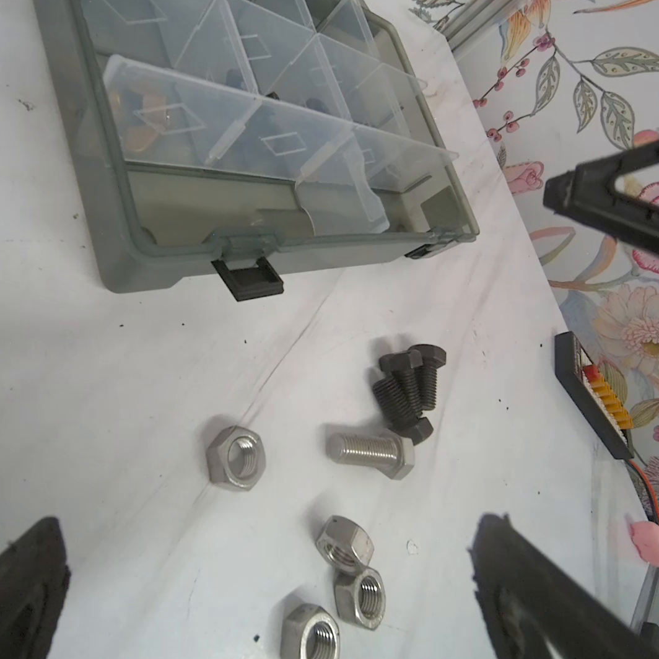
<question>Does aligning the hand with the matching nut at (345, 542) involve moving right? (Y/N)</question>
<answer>Y</answer>
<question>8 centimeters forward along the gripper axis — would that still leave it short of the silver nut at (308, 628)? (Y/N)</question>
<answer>N</answer>
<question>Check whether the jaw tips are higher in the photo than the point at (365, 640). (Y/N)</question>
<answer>Y</answer>
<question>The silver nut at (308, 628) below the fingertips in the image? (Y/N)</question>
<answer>Y</answer>
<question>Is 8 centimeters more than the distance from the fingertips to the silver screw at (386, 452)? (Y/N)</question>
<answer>N</answer>
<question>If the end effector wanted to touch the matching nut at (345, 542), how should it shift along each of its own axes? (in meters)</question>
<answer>0.036 right / 0.093 down / 0.066 forward</answer>
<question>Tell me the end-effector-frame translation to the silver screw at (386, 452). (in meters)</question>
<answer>0.067 right / 0.086 down / 0.112 forward</answer>
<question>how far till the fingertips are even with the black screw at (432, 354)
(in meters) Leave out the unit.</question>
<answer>0.178</answer>
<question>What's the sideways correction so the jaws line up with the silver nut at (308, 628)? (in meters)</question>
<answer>0.017 right</answer>
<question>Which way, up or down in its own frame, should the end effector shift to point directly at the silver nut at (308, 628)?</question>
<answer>down</answer>
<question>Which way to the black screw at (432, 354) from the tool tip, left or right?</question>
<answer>right</answer>
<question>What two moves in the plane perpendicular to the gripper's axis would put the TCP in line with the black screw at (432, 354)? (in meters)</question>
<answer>0.113 right / 0.069 down</answer>
